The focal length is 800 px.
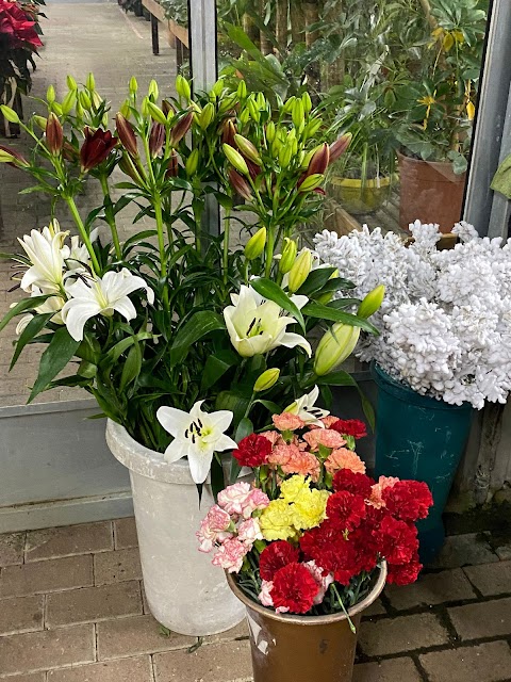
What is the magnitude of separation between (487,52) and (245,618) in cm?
164

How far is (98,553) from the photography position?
239 cm

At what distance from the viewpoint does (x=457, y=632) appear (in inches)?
85.0

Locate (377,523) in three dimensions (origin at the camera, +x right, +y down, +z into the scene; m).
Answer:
(0.22, 0.33, 1.47)

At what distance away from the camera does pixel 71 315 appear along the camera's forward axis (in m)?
1.60

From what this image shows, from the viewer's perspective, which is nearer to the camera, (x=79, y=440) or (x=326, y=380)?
(x=326, y=380)

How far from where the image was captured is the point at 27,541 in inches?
95.3

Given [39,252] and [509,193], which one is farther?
[509,193]

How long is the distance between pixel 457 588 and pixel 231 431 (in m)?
0.90

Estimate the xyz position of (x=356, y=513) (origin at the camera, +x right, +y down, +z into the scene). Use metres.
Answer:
(0.18, 0.31, 1.44)

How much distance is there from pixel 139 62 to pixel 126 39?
0.21 ft

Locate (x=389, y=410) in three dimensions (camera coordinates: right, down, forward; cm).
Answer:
(36, 19, 217)

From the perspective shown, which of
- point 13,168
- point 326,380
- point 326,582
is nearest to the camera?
point 326,582

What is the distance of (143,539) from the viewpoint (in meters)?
2.05

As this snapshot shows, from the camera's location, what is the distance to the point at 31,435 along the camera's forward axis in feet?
7.84

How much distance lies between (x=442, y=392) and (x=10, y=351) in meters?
1.24

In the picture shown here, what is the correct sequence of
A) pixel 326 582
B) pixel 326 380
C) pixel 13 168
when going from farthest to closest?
pixel 13 168 > pixel 326 380 > pixel 326 582

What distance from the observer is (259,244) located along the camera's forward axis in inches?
64.5

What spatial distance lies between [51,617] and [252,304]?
43.7 inches

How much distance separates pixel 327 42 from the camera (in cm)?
213

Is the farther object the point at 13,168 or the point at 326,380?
the point at 13,168

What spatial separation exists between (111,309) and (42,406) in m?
0.80

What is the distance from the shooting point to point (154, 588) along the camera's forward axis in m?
2.08
